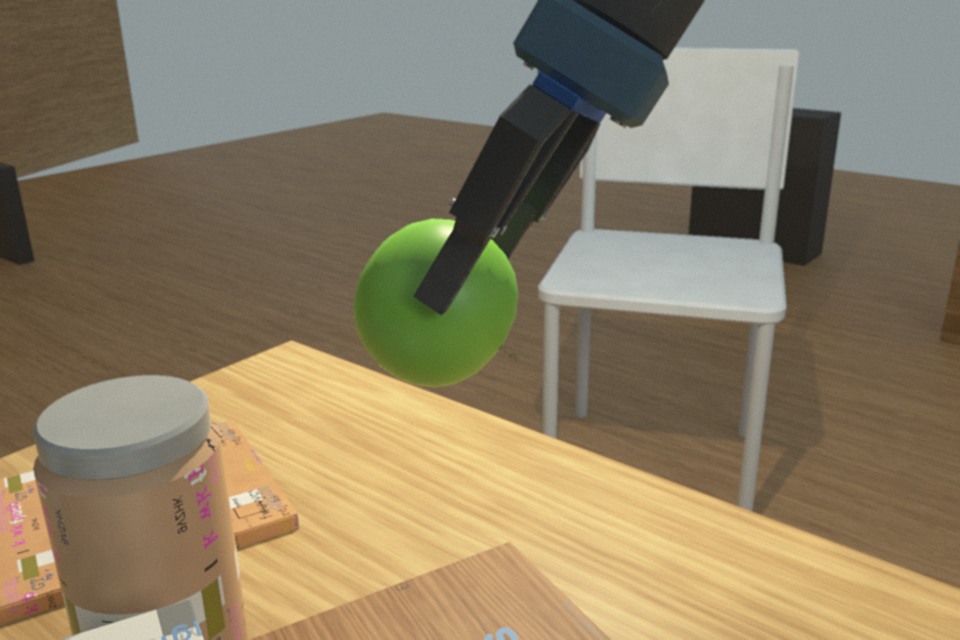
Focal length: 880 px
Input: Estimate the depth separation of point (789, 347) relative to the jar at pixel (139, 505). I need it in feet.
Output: 6.9
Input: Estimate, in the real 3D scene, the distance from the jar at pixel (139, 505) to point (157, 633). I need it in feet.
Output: 0.2
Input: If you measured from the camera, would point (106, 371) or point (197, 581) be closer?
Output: point (197, 581)
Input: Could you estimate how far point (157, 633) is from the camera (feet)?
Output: 1.1
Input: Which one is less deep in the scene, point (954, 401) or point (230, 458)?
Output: point (230, 458)
